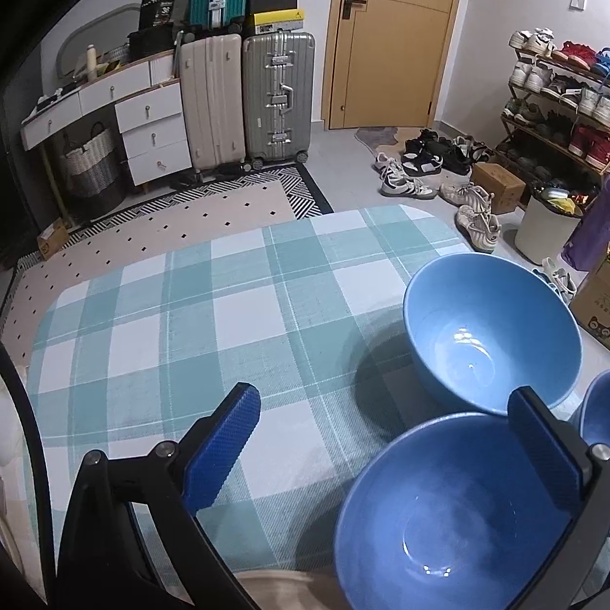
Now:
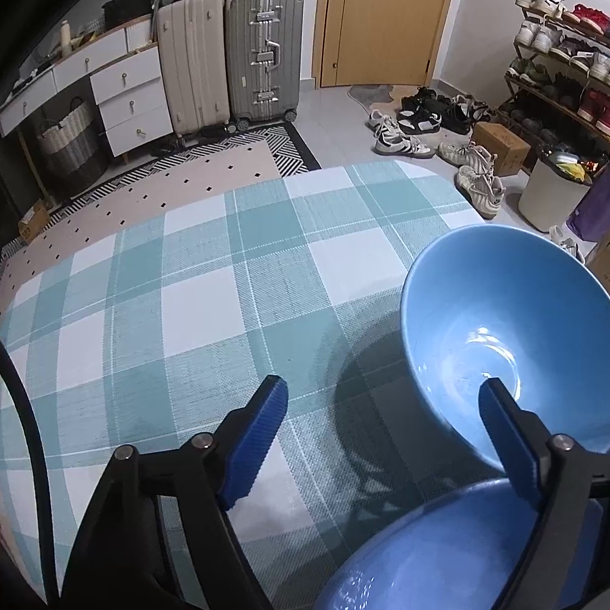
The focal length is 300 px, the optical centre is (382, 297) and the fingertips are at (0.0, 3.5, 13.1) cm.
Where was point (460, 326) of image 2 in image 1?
[449, 330]
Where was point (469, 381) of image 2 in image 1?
[457, 368]
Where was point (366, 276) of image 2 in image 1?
[378, 295]
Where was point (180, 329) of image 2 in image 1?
[231, 329]
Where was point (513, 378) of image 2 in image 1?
[487, 366]
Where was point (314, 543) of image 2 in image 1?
[336, 492]
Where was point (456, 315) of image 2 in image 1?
[447, 321]
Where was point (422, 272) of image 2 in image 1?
[418, 287]
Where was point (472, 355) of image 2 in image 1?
[459, 351]
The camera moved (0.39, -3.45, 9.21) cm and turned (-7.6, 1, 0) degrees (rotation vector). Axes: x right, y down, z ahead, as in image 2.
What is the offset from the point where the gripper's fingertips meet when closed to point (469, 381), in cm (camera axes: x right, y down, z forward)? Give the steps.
In image 1: (457, 368)
Lens distortion: small
With the camera's turn undone = (457, 368) rotated by (7.6, -1, 0) degrees = (450, 327)
Shift in y = 327 - 381 = -54 px
Pixels from centre = 327 - 297 = 30 px
Depth = (focal length × move down - pixels from centre × move ahead) / shift = (300 × (-3.45) - 30 × 9.21) / (-54) = (-1035 - 276.3) / (-54) = -1311.3 / (-54) = 24.3 cm
Right of the camera ≈ 7.6 cm
Down from the camera ≈ 7.2 cm
From the fingertips = (right, down, depth) - fingertips = (7.6, 7.2, 24.3) - (0.0, 3.5, 13.1) = (7.6, 3.7, 11.2) cm
Between the fingers? no
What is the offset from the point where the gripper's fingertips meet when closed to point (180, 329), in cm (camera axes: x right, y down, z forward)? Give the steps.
In image 1: (231, 329)
Lens distortion: too large to triangulate
Estimated depth ≈ 23.5 cm
Right of the camera ≈ -19.1 cm
Down from the camera ≈ 3.0 cm
From the fingertips = (right, down, depth) - fingertips = (-19.1, 3.0, 23.5) - (0.0, 3.5, 13.1) = (-19.1, -0.5, 10.4) cm
Between the fingers? no
